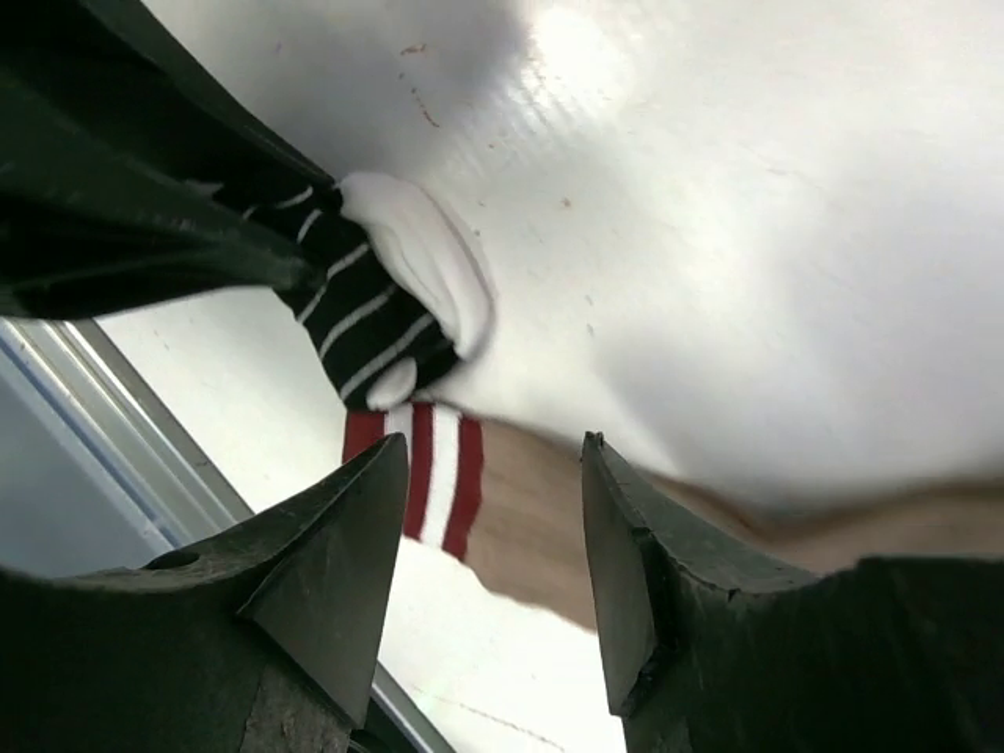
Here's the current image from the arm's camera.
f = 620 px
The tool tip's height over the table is 6 cm.
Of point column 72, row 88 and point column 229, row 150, point column 229, row 150 is lower.
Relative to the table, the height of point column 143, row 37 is 6 cm.
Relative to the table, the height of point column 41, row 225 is 9 cm.
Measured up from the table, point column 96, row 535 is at 0 cm.
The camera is 17 cm above the table.
